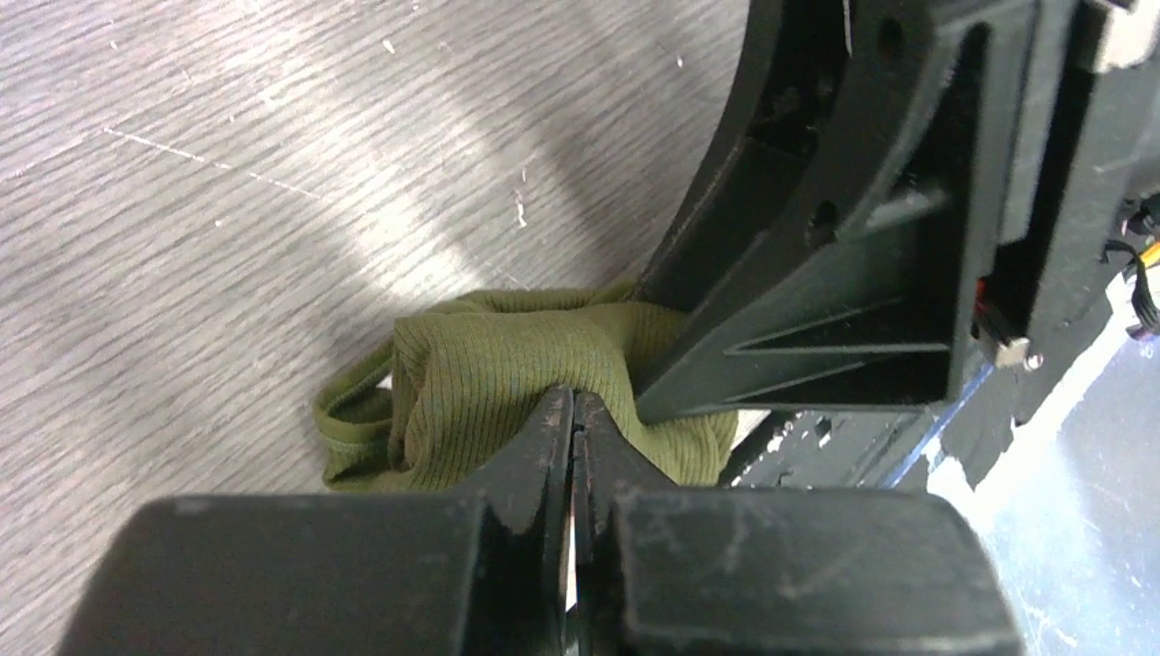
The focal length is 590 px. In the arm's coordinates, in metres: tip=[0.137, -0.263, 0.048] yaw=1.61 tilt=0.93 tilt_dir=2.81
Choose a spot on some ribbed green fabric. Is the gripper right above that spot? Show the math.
Ribbed green fabric: at (472, 358)
Where the gripper would land: (520, 387)
Gap right in the image: about -0.027 m
Gap up in the image: about 0.012 m
Image right, in the arm's axes = (cos(yaw), sin(yaw)) = (cos(1.61), sin(1.61)) = (-0.039, 0.999)
Image up, in the arm's axes = (-sin(yaw), cos(yaw)) = (-0.999, -0.039)
Move = gap right * image right + gap up * image up = -0.027 * (-0.039, 0.999) + 0.012 * (-0.999, -0.039) = (-0.011, -0.027) m
Target = tip + move = (0.137, -0.263) + (-0.011, -0.027) = (0.126, -0.290) m
Distance to move = sqrt((-0.011)^2 + (-0.027)^2) = 0.029 m
Lined up (within 0.02 m)? 0.029 >= 0.02, so no
